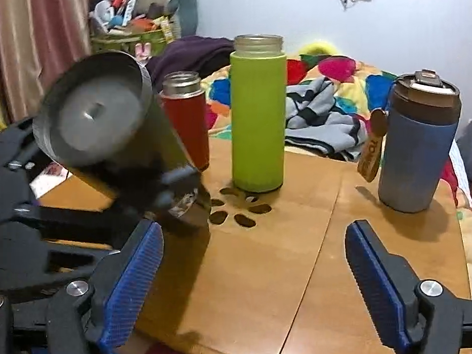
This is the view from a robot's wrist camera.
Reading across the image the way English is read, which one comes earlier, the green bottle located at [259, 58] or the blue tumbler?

the green bottle

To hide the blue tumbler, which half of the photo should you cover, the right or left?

right

